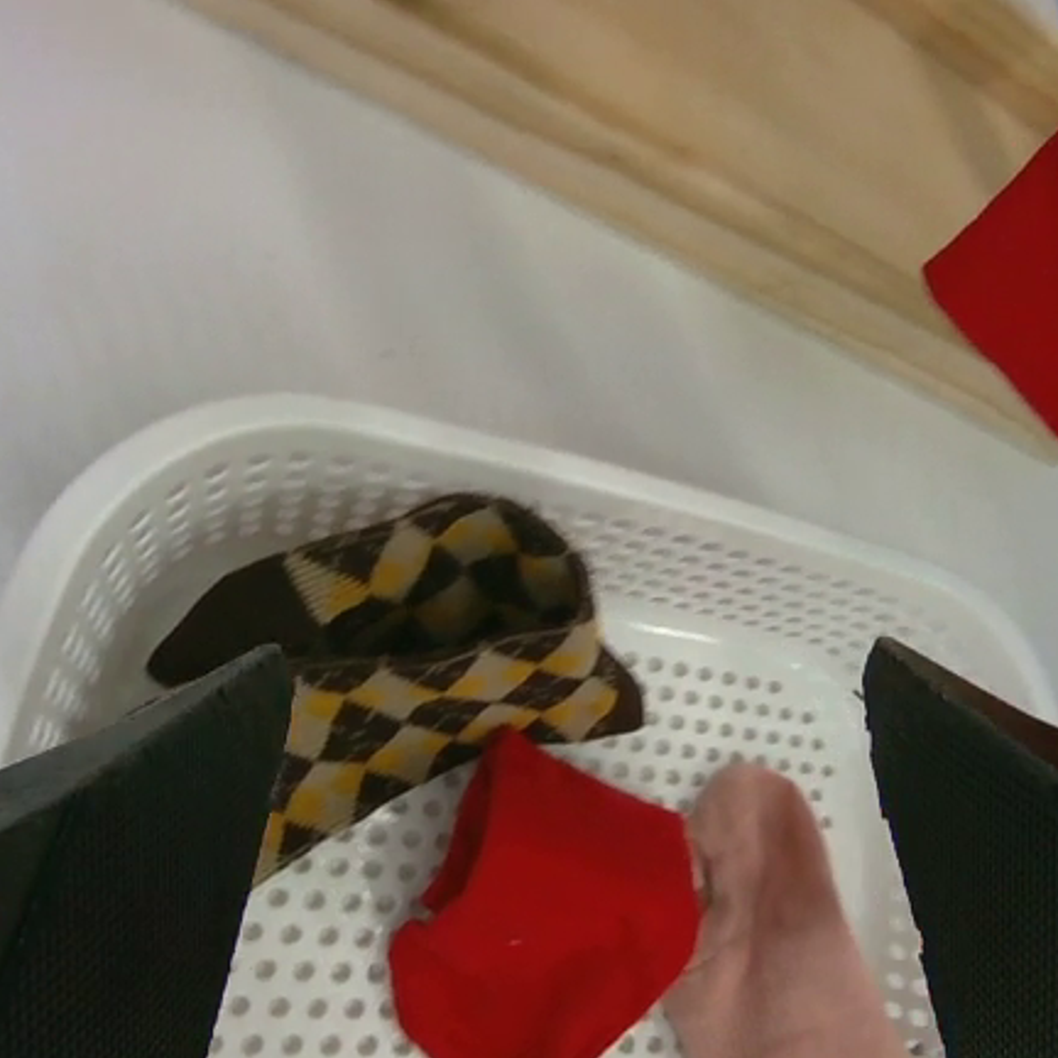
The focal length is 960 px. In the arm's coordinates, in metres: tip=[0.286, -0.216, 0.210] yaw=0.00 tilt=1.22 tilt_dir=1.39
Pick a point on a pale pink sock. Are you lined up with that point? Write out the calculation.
Pale pink sock: at (775, 1010)
Where the gripper would land, going straight down: (325, 750)
Error right in the picture ≈ 0.165 m
Error up in the picture ≈ -0.086 m
Picture right, in the arm's axes = (cos(yaw), sin(yaw)) = (cos(0.00), sin(0.00)) = (1.000, 0.000)
Picture up, in the arm's axes = (-sin(yaw), cos(yaw)) = (0.000, 1.000)
Move = error right · picture right + error up · picture up = 0.165 · (1.000, 0.000) + (-0.086) · (0.000, 1.000) = (0.165, -0.086) m
Goal = tip + move = (0.286, -0.216) + (0.165, -0.086) = (0.451, -0.302) m
Distance to move = √(0.165² + (-0.086)²) = 0.186 m
Lined up (within 0.02 m)? 0.186 ≥ 0.02, so no
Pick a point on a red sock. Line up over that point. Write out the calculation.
Red sock: at (562, 904)
Where the gripper would land, going straight down: (325, 750)
Error right in the picture ≈ 0.070 m
Error up in the picture ≈ -0.046 m
Picture right, in the arm's axes = (cos(yaw), sin(yaw)) = (cos(0.00), sin(0.00)) = (1.000, 0.000)
Picture up, in the arm's axes = (-sin(yaw), cos(yaw)) = (0.000, 1.000)
Move = error right · picture right + error up · picture up = 0.070 · (1.000, 0.000) + (-0.046) · (0.000, 1.000) = (0.070, -0.046) m
Goal = tip + move = (0.286, -0.216) + (0.070, -0.046) = (0.356, -0.262) m
Distance to move = √(0.070² + (-0.046)²) = 0.084 m
Lined up already (within 0.02 m)? 0.084 ≥ 0.02, so no
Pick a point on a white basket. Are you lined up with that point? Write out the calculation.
White basket: at (748, 613)
Where the gripper would land, going straight down: (325, 750)
Error right in the picture ≈ 0.162 m
Error up in the picture ≈ 0.059 m
Picture right, in the arm's axes = (cos(yaw), sin(yaw)) = (cos(0.00), sin(0.00)) = (1.000, 0.000)
Picture up, in the arm's axes = (-sin(yaw), cos(yaw)) = (0.000, 1.000)
Move = error right · picture right + error up · picture up = 0.162 · (1.000, 0.000) + 0.059 · (0.000, 1.000) = (0.162, 0.059) m
Goal = tip + move = (0.286, -0.216) + (0.162, 0.059) = (0.448, -0.157) m
Distance to move = √(0.162² + 0.059²) = 0.172 m
Lined up (within 0.02 m)? 0.172 ≥ 0.02, so no
